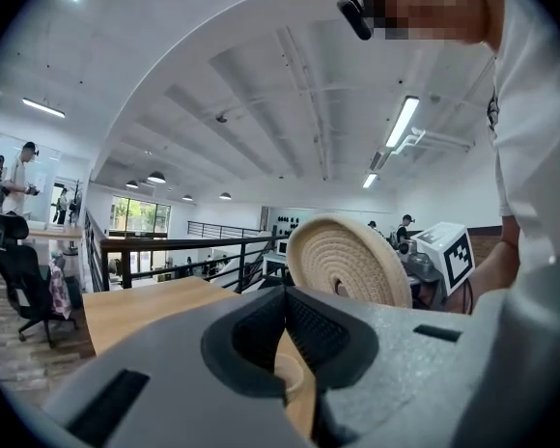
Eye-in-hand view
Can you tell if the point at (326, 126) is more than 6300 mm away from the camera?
No

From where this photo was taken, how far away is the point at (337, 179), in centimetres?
Its depth is about 554.5 cm.

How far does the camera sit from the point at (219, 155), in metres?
Roughly 4.905 m.

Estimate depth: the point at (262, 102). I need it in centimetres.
Close to 239.8 cm.

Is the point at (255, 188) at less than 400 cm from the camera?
No

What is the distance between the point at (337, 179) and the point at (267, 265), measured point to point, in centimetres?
474.0 cm

